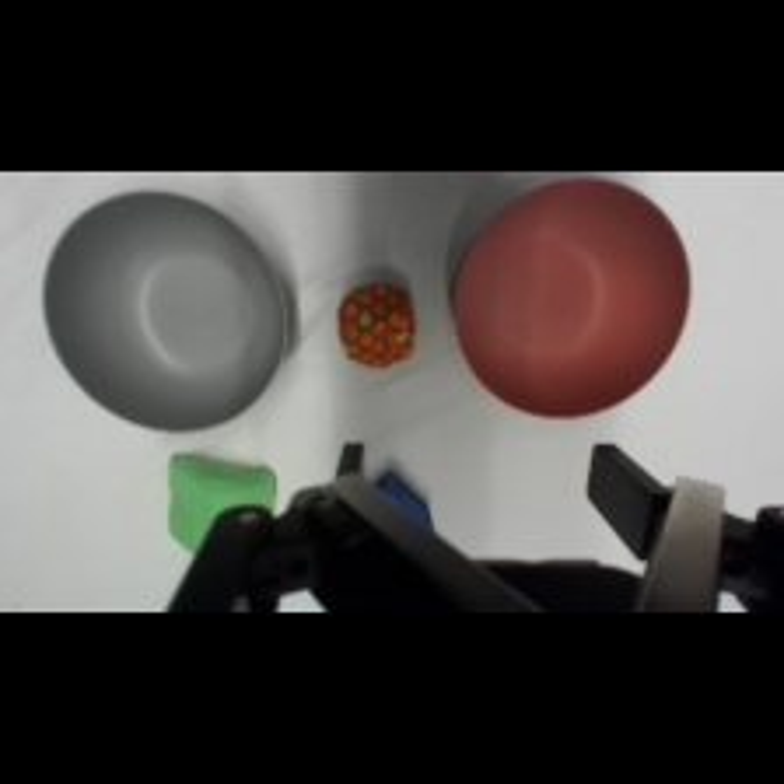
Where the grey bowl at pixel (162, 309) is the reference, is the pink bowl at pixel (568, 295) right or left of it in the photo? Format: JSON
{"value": "right"}
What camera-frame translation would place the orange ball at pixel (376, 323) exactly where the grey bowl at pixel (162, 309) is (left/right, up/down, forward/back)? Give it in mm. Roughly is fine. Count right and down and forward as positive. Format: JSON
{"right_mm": -185, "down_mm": -20, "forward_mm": 45}
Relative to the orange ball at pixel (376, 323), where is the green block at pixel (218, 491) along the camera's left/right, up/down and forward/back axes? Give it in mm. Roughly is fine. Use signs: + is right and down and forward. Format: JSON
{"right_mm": -137, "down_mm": 137, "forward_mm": 45}
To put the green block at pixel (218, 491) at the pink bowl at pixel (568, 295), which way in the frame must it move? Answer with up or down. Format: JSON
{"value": "up"}
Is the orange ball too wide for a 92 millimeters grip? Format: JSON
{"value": false}
